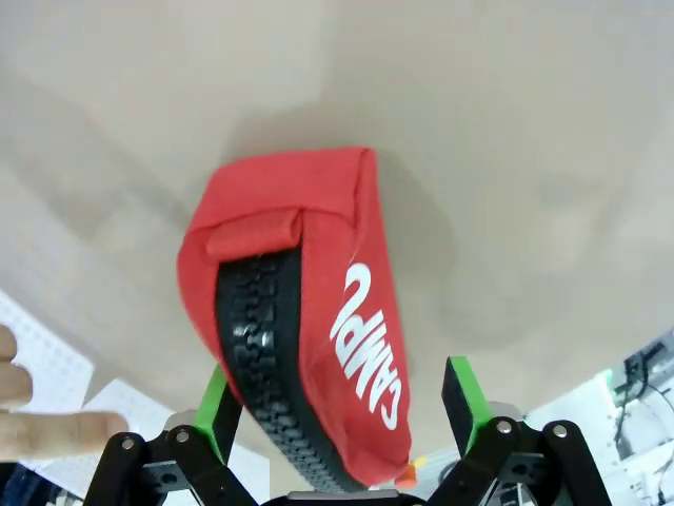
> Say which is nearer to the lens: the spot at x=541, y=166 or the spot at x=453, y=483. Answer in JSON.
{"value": "spot at x=453, y=483"}
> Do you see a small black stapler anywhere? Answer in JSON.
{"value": false}
